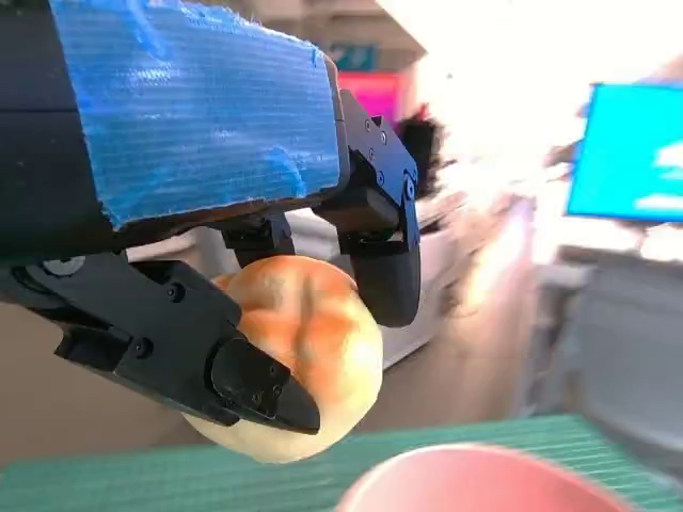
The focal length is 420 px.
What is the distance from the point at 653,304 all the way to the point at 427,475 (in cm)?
89.5

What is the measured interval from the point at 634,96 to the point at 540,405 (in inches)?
32.06

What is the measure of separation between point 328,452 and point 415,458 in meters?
0.151

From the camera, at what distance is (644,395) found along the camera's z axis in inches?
36.32

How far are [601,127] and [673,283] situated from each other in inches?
16.97

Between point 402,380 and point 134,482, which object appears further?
point 402,380

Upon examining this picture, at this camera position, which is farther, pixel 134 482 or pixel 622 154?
pixel 622 154

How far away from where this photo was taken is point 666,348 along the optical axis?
2.947 feet

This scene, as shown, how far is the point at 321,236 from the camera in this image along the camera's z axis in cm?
131.7

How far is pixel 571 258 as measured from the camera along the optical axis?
1043 mm

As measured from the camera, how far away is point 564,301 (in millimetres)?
1037

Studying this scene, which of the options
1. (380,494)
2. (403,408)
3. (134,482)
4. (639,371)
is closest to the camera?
(380,494)

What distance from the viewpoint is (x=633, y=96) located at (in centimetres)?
103.4

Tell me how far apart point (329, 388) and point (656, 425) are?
1.105 m

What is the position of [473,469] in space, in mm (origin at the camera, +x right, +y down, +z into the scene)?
(90, 144, 282)

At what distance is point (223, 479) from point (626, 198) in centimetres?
117.0

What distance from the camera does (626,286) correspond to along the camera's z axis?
3.059 feet

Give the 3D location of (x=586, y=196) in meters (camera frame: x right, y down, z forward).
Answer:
(0.657, -0.165, 1.109)

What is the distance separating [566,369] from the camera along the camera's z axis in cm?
100.9

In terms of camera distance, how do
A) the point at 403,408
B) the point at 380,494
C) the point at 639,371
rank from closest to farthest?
the point at 380,494 → the point at 639,371 → the point at 403,408

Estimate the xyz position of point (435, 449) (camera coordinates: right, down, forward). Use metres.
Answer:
(0.064, 0.127, 0.277)

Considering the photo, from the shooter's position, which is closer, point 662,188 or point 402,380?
point 662,188

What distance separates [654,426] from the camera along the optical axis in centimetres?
91.5
